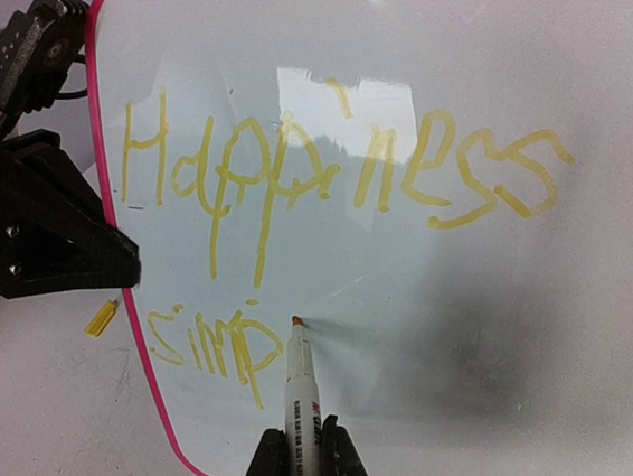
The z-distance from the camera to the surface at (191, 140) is 131 mm.
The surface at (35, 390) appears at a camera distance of 297 mm.
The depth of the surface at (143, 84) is 129 mm.
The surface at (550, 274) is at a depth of 107 mm.
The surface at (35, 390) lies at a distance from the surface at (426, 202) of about 402 mm.
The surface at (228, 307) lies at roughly 151 mm from the camera.
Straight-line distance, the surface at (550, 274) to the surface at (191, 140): 130 mm.
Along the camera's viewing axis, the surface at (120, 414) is 270 mm out.
